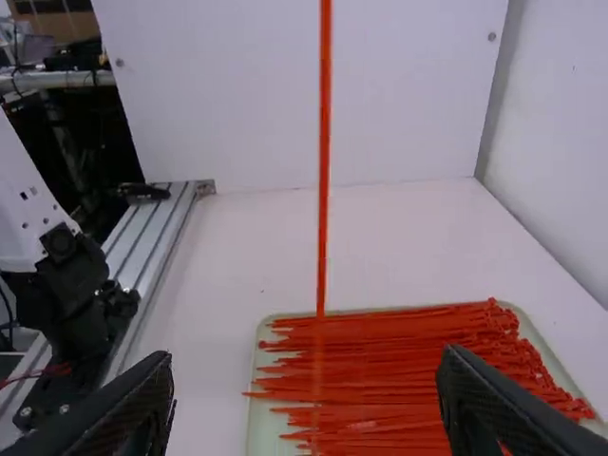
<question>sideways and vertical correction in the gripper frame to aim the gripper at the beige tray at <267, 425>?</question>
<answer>You'd move 4.3 centimeters to the left and 29.6 centimeters down.</answer>
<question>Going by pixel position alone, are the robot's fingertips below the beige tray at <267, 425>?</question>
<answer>No.</answer>
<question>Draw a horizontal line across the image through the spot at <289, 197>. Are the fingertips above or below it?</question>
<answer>The fingertips appear below the spot at <289, 197> in the image.</answer>
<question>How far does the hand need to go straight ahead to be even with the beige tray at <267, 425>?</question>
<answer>I'd say 20.4 centimeters.</answer>
